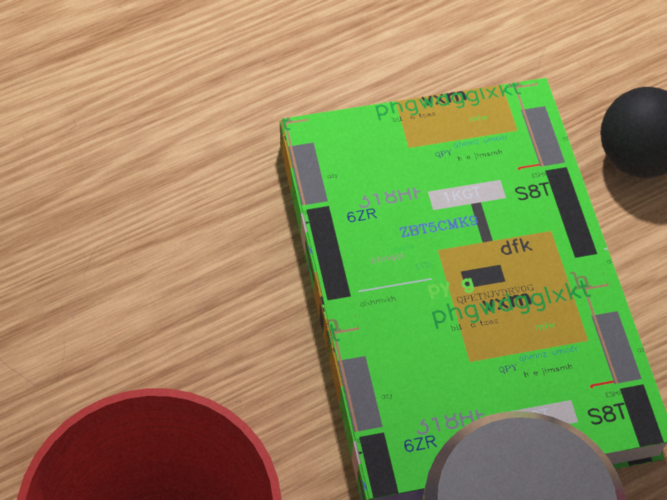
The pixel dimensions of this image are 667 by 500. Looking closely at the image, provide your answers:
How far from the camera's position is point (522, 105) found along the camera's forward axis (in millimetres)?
637

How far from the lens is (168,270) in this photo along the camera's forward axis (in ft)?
2.010

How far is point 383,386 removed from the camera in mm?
562

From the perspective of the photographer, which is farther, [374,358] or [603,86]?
[603,86]

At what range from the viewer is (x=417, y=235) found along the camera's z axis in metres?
0.599

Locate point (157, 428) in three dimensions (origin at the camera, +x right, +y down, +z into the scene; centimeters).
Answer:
(-6.5, 6.6, 49.9)

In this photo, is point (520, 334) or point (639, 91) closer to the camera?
point (520, 334)

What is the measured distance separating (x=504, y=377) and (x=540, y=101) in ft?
0.481

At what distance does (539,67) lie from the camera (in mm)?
677

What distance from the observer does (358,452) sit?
1.793 ft

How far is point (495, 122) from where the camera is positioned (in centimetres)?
63.2

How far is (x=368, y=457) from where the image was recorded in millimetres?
545

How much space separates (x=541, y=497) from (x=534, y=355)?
143 mm

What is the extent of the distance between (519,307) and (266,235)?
12.3cm

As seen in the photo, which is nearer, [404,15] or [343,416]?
[343,416]

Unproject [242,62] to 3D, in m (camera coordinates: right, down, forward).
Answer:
(-0.046, -0.094, 0.674)

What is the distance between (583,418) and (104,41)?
1.003ft
